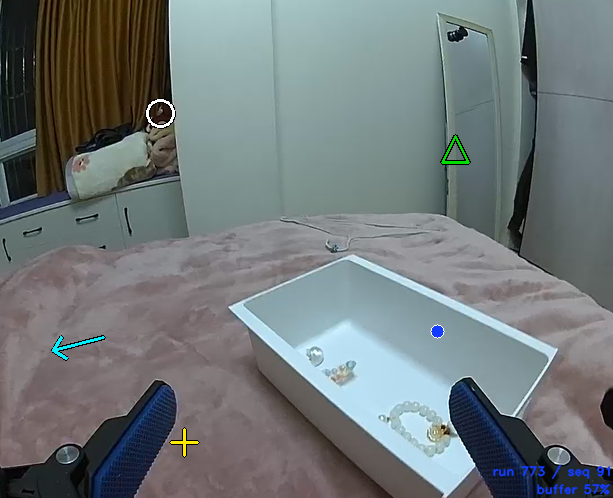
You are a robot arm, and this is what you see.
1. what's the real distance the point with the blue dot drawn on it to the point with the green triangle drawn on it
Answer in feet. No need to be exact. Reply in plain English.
About 5 ft.
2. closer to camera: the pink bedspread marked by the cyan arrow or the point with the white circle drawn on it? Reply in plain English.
The pink bedspread marked by the cyan arrow, I think.
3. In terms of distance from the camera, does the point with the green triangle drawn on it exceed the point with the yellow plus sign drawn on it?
yes
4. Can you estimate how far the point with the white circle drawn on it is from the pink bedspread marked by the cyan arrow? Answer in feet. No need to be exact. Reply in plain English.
Best guess: 5 ft.
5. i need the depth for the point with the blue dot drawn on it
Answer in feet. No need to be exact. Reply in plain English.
Maybe 1 ft.
